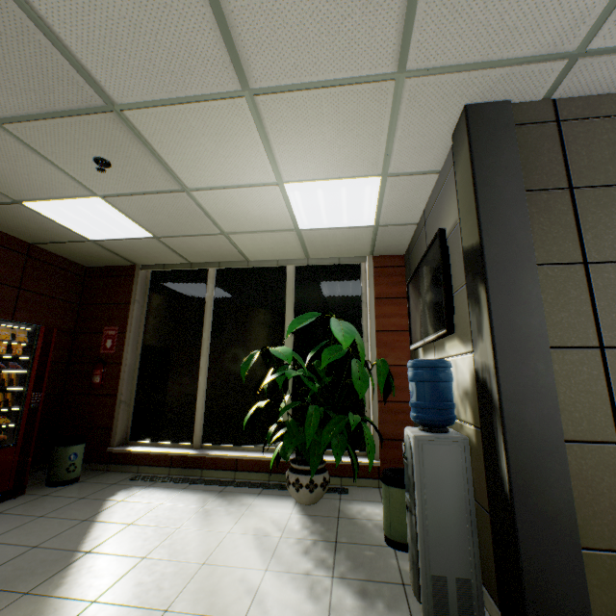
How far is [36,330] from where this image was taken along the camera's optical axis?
151 inches

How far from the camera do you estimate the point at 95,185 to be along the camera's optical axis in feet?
10.2

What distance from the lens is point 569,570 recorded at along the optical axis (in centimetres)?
150

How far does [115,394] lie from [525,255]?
562cm

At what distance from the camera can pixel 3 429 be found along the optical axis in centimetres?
354

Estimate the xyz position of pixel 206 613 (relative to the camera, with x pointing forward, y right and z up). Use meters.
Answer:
(1.89, -0.62, -1.88)

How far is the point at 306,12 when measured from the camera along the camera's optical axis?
161cm

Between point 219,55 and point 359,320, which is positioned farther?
point 359,320

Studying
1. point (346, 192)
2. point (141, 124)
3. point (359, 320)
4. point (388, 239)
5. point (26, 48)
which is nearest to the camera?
point (26, 48)

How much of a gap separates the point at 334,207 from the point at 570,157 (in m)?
2.04

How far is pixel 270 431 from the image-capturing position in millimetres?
3623

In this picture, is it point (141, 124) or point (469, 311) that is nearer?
point (469, 311)

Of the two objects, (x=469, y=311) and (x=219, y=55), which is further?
(x=469, y=311)

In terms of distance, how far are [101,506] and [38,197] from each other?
3.46 m

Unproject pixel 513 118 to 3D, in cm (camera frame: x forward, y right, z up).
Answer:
(207, 138, 127)

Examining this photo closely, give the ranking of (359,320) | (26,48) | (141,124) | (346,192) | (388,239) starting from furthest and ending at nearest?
1. (359,320)
2. (388,239)
3. (346,192)
4. (141,124)
5. (26,48)

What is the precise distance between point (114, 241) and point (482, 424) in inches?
193

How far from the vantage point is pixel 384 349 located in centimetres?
450

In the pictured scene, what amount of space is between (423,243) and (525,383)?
2172 millimetres

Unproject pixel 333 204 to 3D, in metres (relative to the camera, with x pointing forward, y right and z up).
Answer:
(3.40, 0.28, 1.14)

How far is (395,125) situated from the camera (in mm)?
2346

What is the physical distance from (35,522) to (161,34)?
4.28 meters

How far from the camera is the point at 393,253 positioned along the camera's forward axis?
4719mm
